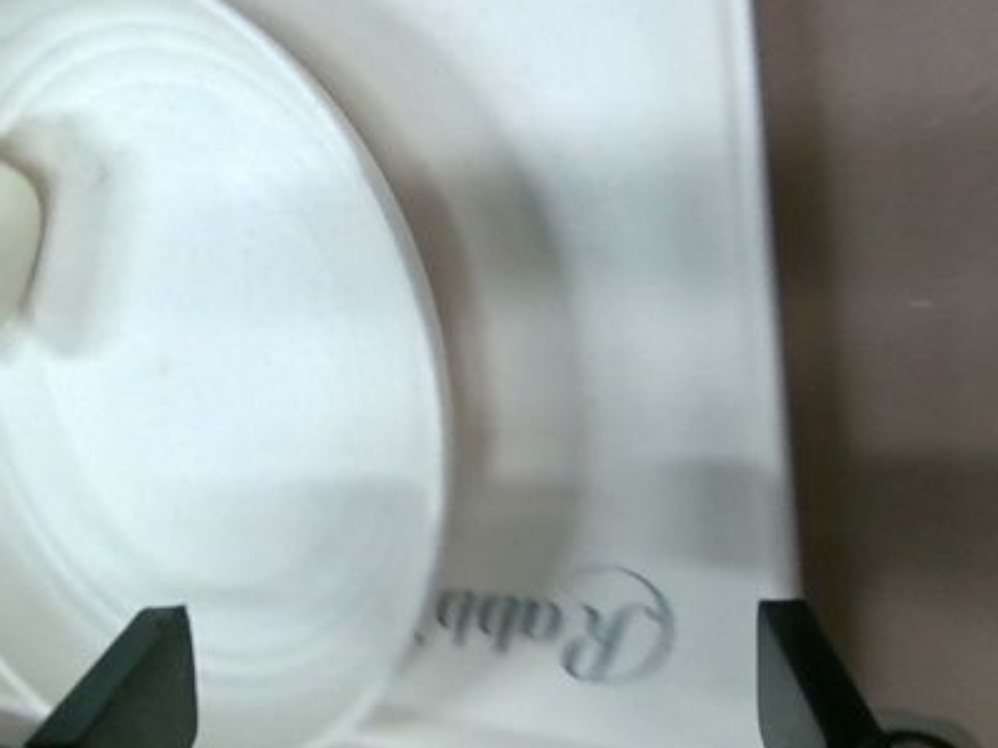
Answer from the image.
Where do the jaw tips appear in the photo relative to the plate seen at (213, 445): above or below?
Below.
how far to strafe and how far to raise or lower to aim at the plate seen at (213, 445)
7.4 cm left and 0.4 cm up.
